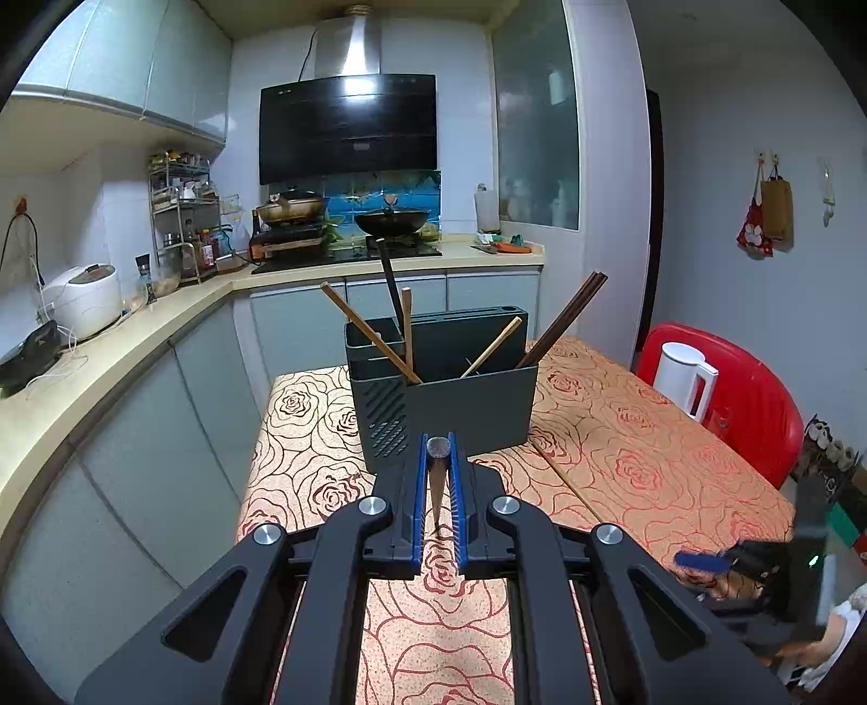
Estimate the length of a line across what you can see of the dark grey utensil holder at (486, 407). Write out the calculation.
True size ≈ 20.3 cm
Opposite edges: (354, 399), (537, 366)
Size in pixels = sqrt((537 - 354)^2 + (399 - 366)^2) = 186 px
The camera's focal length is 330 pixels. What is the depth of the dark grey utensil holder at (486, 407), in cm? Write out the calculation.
Distance = focal length * true size / size in pixels = 330 * 20.3 / 186 = 36.0 cm
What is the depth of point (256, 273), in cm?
110.7
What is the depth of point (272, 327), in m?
1.14
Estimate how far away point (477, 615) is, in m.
0.21
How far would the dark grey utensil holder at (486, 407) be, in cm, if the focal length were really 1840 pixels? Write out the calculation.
Distance = focal length * true size / size in pixels = 1840 * 20.3 / 186 = 200.8 cm
